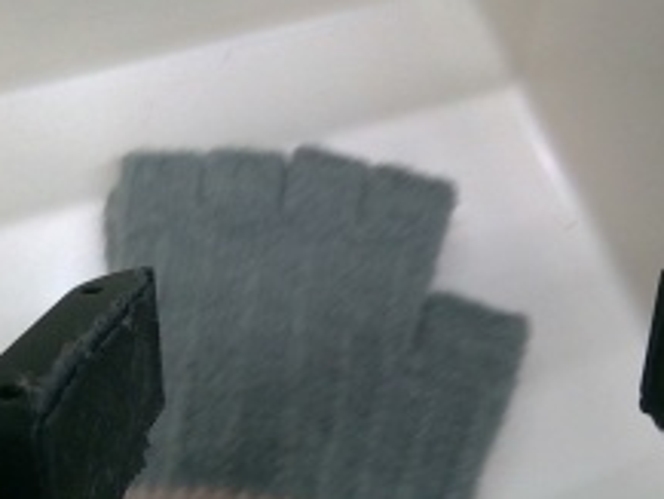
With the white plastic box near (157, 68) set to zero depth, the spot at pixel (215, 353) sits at -0.036 meters.
